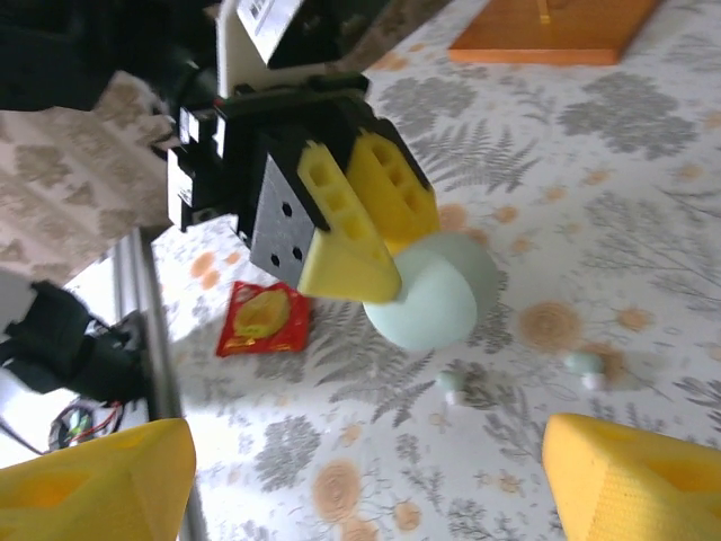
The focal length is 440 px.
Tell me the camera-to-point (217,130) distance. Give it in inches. Approx. 6 inches.
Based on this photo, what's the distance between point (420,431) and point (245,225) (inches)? Approx. 8 inches.
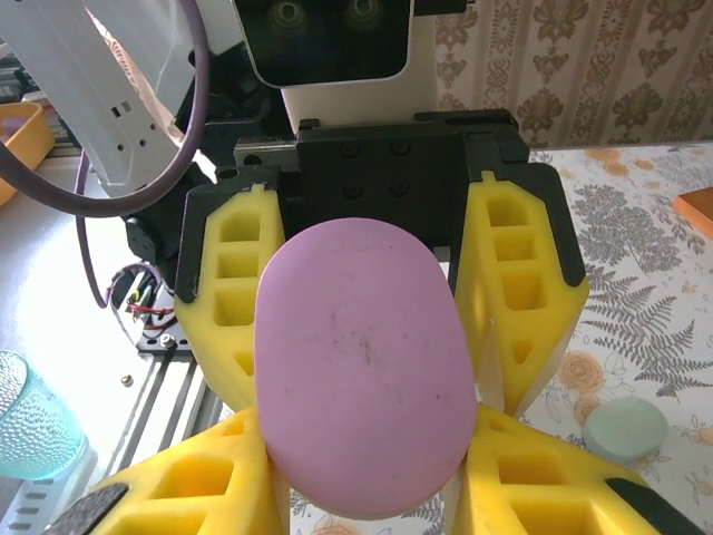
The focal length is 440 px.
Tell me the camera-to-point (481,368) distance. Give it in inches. Approx. 5 inches.
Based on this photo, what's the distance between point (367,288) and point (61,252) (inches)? Approx. 25 inches.
